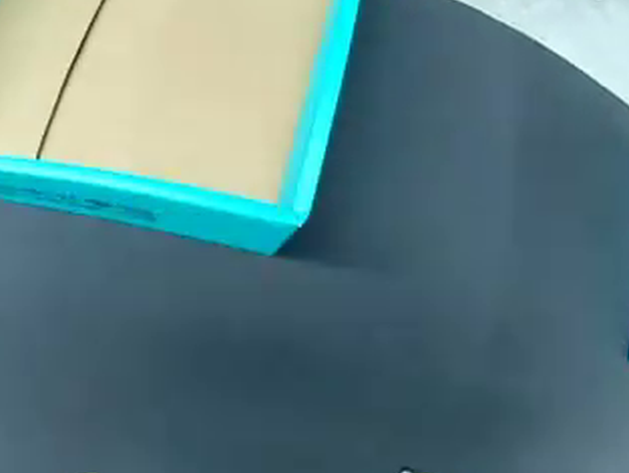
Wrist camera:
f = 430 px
At what distance from the camera does pixel [123, 176] appear, in centimeters?
18.4 cm
At what distance from the camera does pixel [453, 308] appear, in centimeters?
35.3 cm
At what distance from the camera does pixel [127, 71] appear, in centimeters?
32.8 cm
At what distance from the camera does pixel [87, 200] appear, in centimeters?
23.2 cm
At what distance from the camera does pixel [541, 310] appear, in centimeters?
37.1 cm
At what distance from the camera does pixel [410, 89] appear, in centimeters?
37.3 cm
Estimate, in the real 3D scene, the distance from pixel [453, 308] to pixel [127, 71]. Give it in centimeters.
34.8 cm
